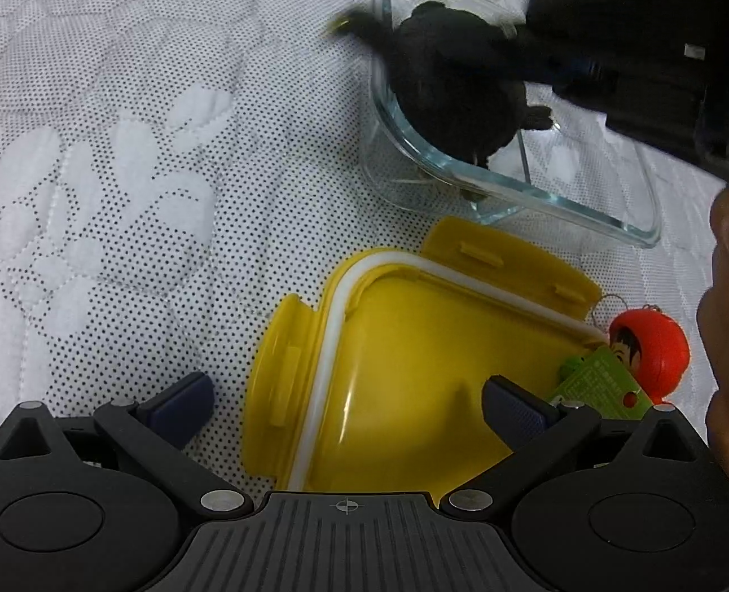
Q: How far away does the spot at (205, 7) sit from the point where this was shot?
A: 7.3 inches
Q: Give the depth of the spot at (673, 357) relative to the camera.
A: 6.7 inches
Q: What's the range from the camera to the spot at (149, 395)?
A: 5.3 inches
